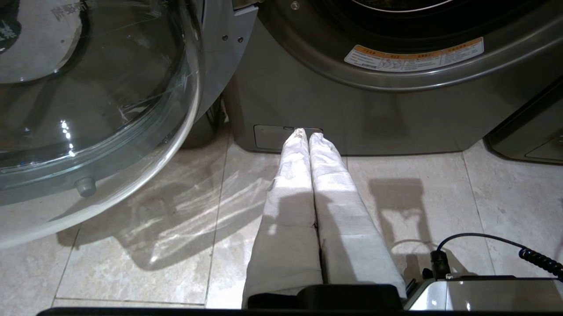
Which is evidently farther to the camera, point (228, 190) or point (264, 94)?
point (228, 190)

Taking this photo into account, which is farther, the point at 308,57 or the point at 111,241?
the point at 111,241

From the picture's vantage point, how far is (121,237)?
2.253ft

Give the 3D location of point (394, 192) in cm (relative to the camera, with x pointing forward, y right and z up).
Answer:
(74.9, 29.9, -8.2)

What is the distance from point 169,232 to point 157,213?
0.062m

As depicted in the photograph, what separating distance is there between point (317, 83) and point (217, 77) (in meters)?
0.215

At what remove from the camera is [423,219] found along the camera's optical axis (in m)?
0.717

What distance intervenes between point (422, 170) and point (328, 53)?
0.463 metres

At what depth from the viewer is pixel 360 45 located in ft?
1.610

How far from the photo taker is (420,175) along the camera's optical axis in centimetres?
77.1

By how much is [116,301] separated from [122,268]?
69mm

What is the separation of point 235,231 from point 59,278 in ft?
1.342

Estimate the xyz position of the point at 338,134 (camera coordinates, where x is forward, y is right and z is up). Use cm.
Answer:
(68.0, 13.6, 6.5)

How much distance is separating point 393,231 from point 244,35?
0.577 m

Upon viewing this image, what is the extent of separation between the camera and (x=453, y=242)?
692 millimetres

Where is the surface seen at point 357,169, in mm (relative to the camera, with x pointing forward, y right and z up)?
(777, 208, -21)

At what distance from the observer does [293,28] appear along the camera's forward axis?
45.8 centimetres

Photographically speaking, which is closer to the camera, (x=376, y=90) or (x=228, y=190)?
(x=376, y=90)

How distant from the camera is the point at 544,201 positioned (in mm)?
741

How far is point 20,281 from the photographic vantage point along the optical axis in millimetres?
641

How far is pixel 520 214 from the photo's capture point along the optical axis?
0.725m
